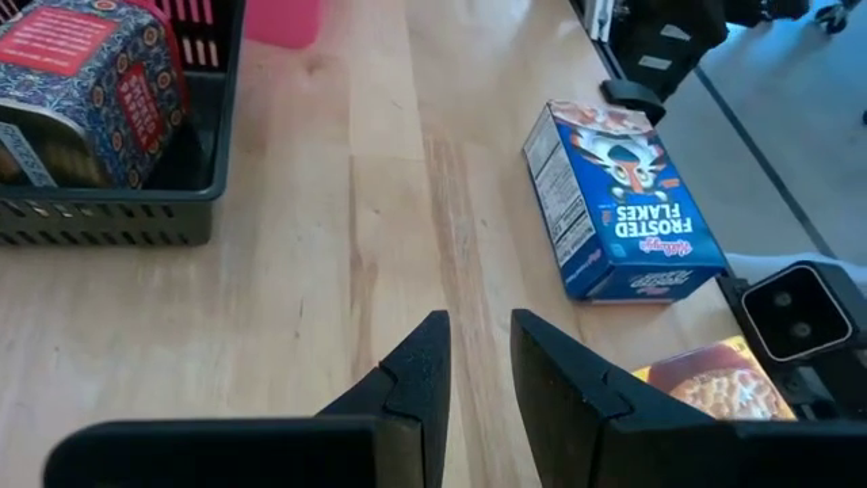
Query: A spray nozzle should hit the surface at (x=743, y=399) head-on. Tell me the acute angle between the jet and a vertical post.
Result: about 5°
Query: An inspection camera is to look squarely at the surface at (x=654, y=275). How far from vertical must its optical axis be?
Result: about 85°
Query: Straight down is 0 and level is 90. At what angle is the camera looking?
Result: about 37°
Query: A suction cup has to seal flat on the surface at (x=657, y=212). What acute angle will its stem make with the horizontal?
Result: about 87°
